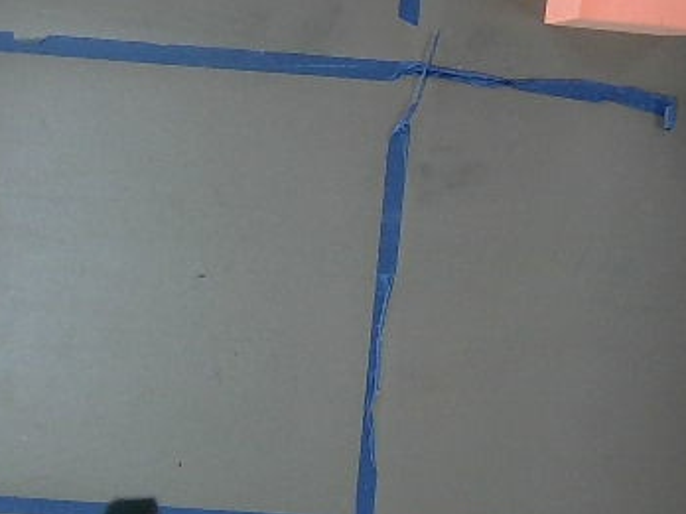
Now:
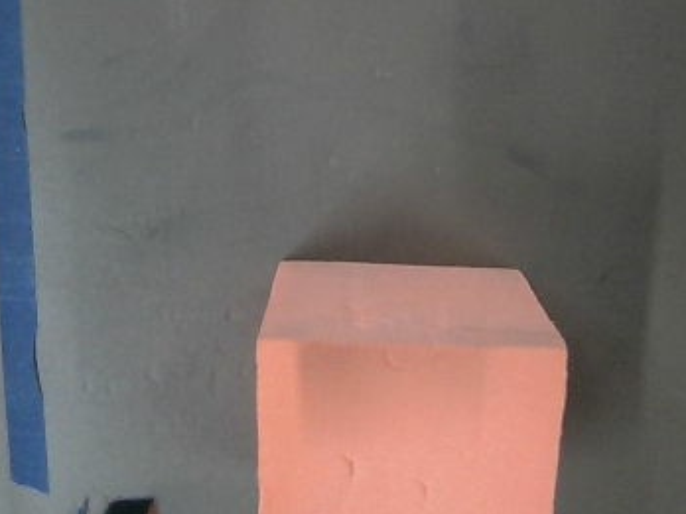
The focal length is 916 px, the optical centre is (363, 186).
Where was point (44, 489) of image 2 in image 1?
[415, 23]
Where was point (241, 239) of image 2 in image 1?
out of view
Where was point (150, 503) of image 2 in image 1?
on the gripper
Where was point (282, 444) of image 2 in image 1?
out of view
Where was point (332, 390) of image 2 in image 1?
out of view
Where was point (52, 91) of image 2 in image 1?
out of view
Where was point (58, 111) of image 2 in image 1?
out of view
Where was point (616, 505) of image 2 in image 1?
out of view
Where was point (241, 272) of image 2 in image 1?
out of view
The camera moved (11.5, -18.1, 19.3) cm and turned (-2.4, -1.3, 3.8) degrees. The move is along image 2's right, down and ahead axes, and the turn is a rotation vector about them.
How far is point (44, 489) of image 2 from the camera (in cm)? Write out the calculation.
Same point in image 1: (415, 23)
Lens distortion: small
With the camera's turn undone = (415, 23) rotated by (2.4, 1.3, -3.8) degrees = (424, -21)
Disparity in y = -21 - 489 = -510 px
Pixels from centre = -21 - 186 = -207 px
Depth = (focal length · move down - pixels from centre · move ahead) / disparity = (916 · (-18.1) - (-207) · 19.3) / (-510) = (-16579.6 - (-3995.1)) / (-510) = -12584.5 / (-510) = 24.7 cm
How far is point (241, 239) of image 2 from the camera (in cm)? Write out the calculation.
Same point in image 1: out of view, so can't triangulate
Depth by eye ≈ 23.4 cm
